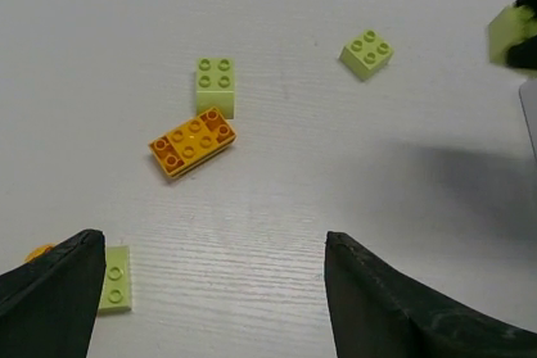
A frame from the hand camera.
**Question:** Can I get the width of the orange lego seen at (204, 135)? Give it in inches. Digits only.
**Answer:** 1.3

**Question:** How far off is the green brick seen at (216, 72) from whoever took this picture? Give it in inches. Digits only.
**Answer:** 16.5

**Question:** Camera-to-orange lego seen at (204, 135) range? Give it in inches. Digits only.
**Answer:** 15.6

**Question:** Measure the green brick seen at (216, 72) to the orange lego seen at (204, 135), straight line. Give it in inches. Digits only.
**Answer:** 2.3

**Question:** What is the longest dimension of the orange lego seen at (204, 135)? Give it in inches. Digits only.
**Answer:** 2.4

